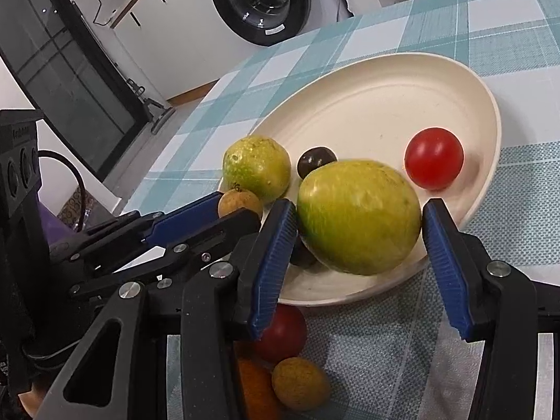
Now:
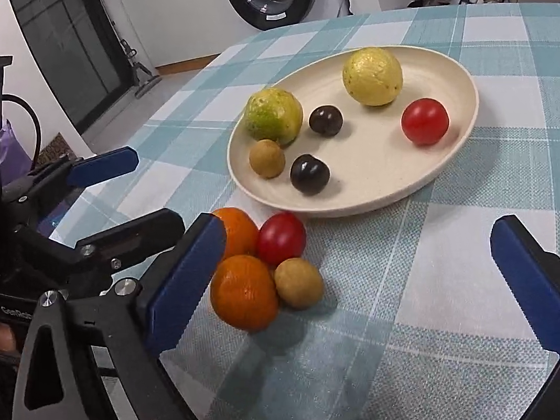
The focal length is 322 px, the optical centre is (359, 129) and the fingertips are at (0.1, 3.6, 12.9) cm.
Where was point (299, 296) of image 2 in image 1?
[299, 403]
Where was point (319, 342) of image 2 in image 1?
out of view
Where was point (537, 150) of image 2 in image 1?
out of view
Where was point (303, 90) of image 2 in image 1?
[293, 127]
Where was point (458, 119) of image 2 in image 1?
[476, 145]
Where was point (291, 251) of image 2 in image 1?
[290, 346]
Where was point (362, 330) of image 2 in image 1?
out of view
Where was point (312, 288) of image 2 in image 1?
[314, 394]
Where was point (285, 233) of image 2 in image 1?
[282, 325]
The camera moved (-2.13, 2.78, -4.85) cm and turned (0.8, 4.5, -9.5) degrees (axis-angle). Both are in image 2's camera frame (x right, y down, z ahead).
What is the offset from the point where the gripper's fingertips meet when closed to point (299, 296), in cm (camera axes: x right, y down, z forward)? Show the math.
Match in image 1: (299, 403)
Lens distortion: too large to triangulate
Depth by eye ≈ 14.0 cm
Right of the camera ≈ -2.9 cm
Down from the camera ≈ 8.1 cm
From the fingertips = (right, down, depth) − fingertips = (-2.9, 8.1, 14.0) − (0.1, 3.6, 12.9) = (-3.0, 4.5, 1.1) cm
Between the fingers? no
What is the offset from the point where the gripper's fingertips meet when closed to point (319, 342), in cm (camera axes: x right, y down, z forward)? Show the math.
Match in image 1: out of view, so can't triangulate
Depth by eye ≈ 13.4 cm
Right of the camera ≈ -2.0 cm
Down from the camera ≈ 10.6 cm
From the fingertips = (right, down, depth) − fingertips = (-2.0, 10.6, 13.4) − (0.1, 3.6, 12.9) = (-2.1, 7.0, 0.5) cm
Between the fingers? no
